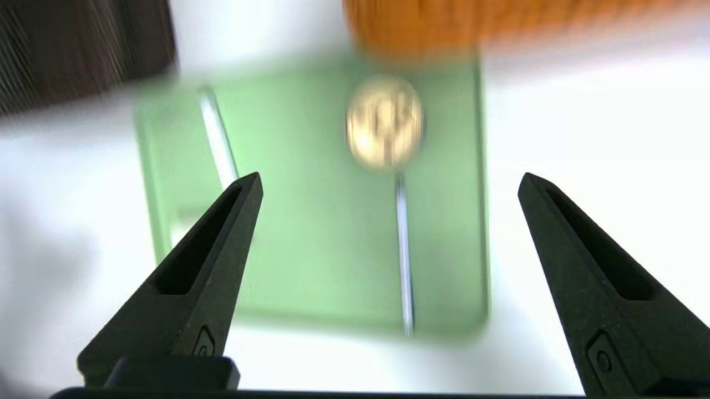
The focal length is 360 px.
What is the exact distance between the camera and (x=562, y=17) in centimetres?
25.1

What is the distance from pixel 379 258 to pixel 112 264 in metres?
0.379

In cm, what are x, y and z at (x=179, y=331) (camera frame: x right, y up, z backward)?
(-3.2, -2.3, -6.4)

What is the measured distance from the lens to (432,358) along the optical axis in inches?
13.55

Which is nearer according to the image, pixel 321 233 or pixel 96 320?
pixel 321 233

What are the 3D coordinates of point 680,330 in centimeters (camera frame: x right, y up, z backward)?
(5.9, -2.3, -6.5)

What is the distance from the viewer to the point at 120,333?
0.063m

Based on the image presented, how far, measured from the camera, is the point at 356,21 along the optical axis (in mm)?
244

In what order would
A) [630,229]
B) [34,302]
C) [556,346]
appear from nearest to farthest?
[630,229], [556,346], [34,302]

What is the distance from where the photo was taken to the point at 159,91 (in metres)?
0.409

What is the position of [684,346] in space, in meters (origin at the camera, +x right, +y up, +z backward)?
(0.057, -0.025, -0.062)

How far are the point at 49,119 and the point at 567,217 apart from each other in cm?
62.5

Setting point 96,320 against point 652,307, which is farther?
point 96,320

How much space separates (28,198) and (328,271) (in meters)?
0.487

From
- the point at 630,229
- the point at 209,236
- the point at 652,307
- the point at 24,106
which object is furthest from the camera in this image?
the point at 24,106

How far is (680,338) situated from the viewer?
6.4 centimetres

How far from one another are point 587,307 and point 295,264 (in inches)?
12.78

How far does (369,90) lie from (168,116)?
257mm

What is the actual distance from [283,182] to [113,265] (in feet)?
0.973

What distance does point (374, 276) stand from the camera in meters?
0.351

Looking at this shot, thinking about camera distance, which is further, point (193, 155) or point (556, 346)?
point (193, 155)

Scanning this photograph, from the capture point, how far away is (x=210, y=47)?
0.383 meters

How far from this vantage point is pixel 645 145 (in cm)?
26.4
